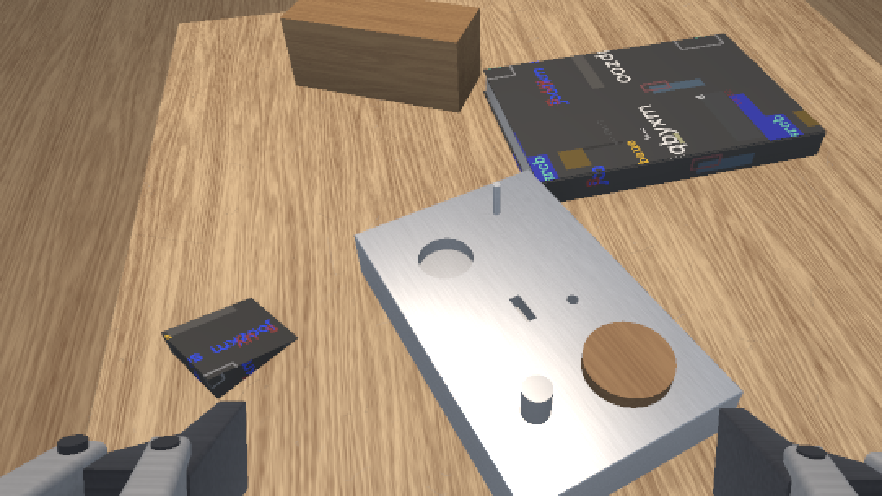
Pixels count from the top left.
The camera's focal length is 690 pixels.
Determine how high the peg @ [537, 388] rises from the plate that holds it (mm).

20 mm.

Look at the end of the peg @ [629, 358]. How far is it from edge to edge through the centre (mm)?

46 mm.

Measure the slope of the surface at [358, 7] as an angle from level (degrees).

0 degrees.

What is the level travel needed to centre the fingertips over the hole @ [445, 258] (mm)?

208 mm.

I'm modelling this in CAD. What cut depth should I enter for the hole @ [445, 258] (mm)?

10 mm.

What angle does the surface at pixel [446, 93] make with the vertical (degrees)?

0 degrees.

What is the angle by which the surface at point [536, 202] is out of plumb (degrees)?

90 degrees.

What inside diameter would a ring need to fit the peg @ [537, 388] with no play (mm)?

15 mm.

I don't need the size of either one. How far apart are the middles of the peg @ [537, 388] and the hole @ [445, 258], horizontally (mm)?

111 mm.

